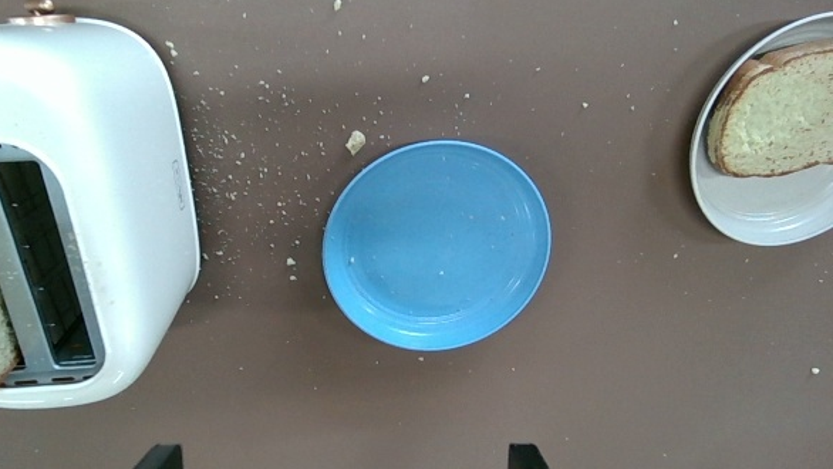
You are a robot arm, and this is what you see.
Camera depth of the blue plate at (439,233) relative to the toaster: farther.
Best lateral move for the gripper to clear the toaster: right.
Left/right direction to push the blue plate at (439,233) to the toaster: left.
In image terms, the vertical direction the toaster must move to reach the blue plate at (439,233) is down.
